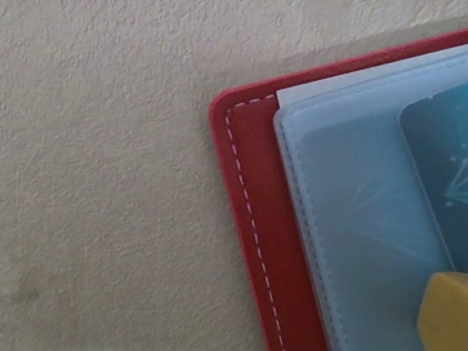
Q1. The card holder at <252, 198>: how far in front of the fingers, along the direction the hand points? Report lengths in centimetres.
A1. about 1.4 cm

Q2. Which direction, up or down in its own view, must the hand go to point right at the card holder at <252, 198>?
A2. up

Q3. how far left-right is the card holder at <252, 198> relative to the hand
Report lengths in centimetres.
A3. right by 1.7 cm

